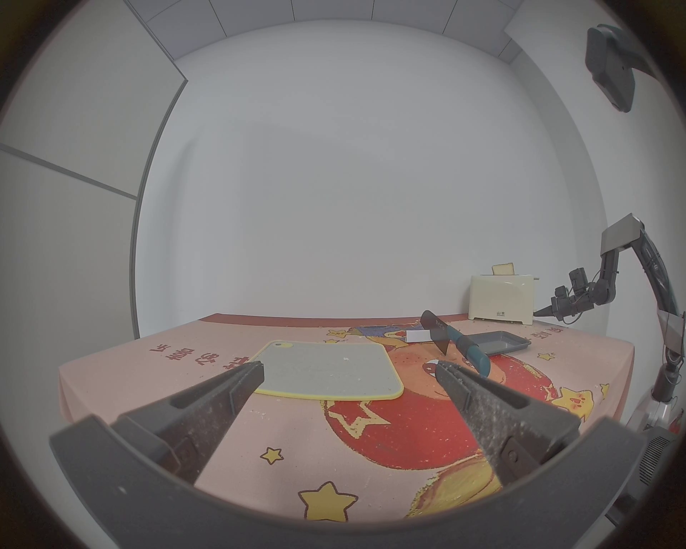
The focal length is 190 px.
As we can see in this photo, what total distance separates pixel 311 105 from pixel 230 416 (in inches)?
41.33

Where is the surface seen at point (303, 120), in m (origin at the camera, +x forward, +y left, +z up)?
(0.674, 0.176, 0.683)

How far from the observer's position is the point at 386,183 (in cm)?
67.6

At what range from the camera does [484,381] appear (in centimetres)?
6.5

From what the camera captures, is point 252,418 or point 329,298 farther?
point 329,298

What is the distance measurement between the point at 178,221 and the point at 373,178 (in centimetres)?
88.9

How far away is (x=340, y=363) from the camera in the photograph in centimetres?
31.2

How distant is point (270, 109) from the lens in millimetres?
673

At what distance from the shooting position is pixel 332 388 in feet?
0.763

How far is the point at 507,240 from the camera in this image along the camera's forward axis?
680 mm

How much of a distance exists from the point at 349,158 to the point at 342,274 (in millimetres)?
466

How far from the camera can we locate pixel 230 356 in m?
0.315

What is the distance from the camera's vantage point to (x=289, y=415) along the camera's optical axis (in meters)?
0.177

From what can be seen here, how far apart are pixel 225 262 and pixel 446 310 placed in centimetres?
89.5

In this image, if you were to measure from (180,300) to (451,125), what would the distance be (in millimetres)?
1523

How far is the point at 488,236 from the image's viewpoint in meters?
0.680

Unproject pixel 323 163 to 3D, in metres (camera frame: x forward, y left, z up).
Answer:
(0.673, 0.078, 0.441)

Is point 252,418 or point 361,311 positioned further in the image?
point 361,311

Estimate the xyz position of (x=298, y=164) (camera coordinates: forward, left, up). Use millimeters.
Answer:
(672, 178, 441)

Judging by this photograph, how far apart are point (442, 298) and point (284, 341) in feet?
1.952

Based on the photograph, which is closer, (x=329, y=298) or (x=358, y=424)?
(x=358, y=424)
